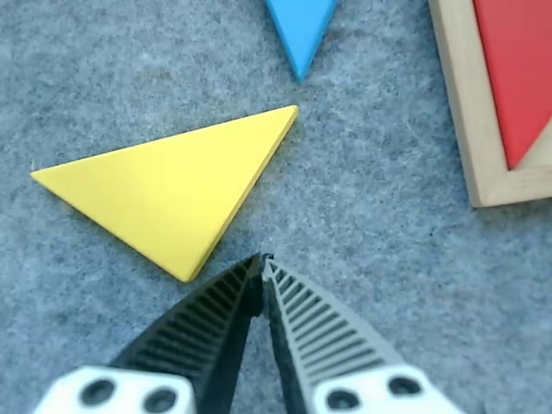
A string stretched from the square wooden tray located at x=461, y=129 to the surface at x=366, y=53 would measure 3.9cm.
The square wooden tray located at x=461, y=129 has a depth from the camera of 11.7cm.
Seen from the camera, the light blue triangle located at x=301, y=27 lies at a depth of 12.3cm.
From where the picture was taken, the yellow triangle located at x=172, y=194 is about 12.4cm away.
In camera coordinates, the surface at x=203, y=187 has a depth of 12.3cm.
From the camera, the surface at x=29, y=283 is more distant than the surface at x=296, y=298 by 3.8cm.
In this image, the depth of the surface at x=148, y=238 is roughly 12.3cm.
